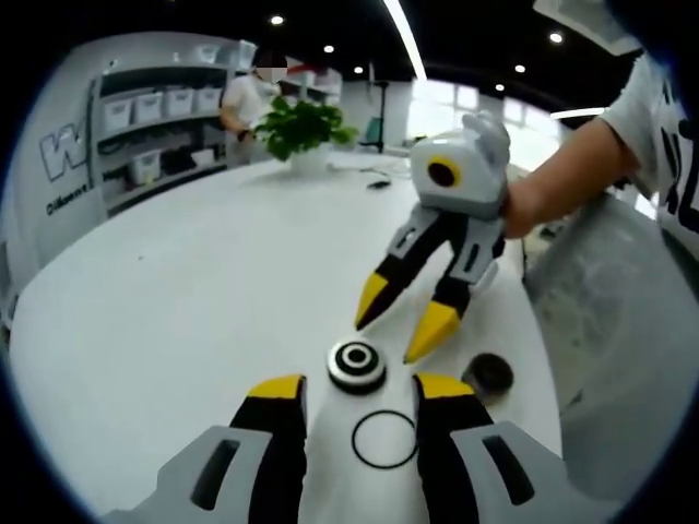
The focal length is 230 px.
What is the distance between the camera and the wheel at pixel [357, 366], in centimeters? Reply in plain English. The wheel at pixel [357, 366] has a depth from the camera of 14.6 centimetres.
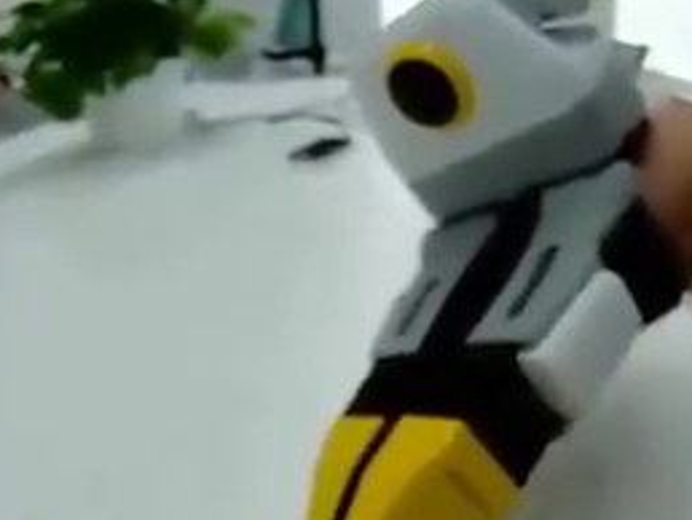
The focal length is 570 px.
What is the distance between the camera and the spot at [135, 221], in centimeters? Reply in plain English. The spot at [135, 221] has a depth from the camera of 45.9 centimetres.
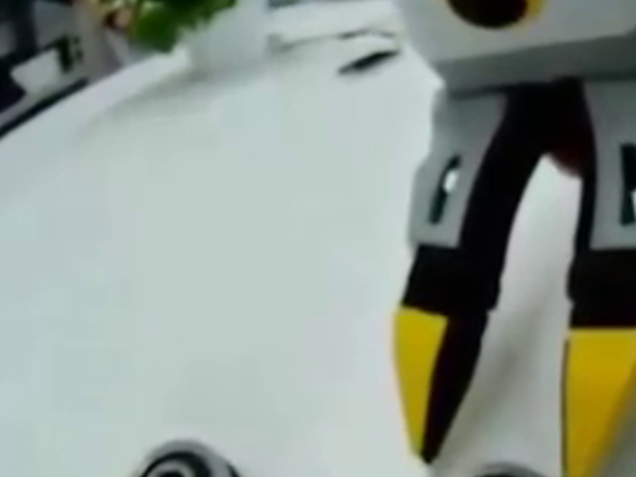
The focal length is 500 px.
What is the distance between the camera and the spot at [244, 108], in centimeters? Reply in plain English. The spot at [244, 108] has a depth from the camera of 56.7 centimetres.
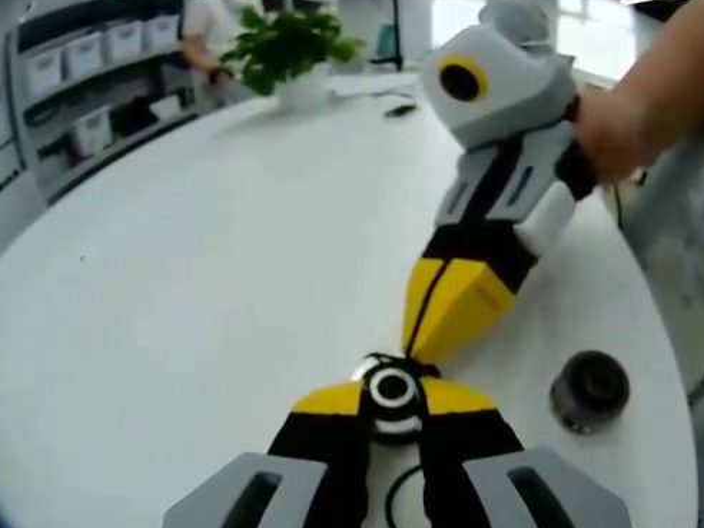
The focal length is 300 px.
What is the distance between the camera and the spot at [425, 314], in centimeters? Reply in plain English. The spot at [425, 314] has a depth from the camera of 12.6 centimetres.
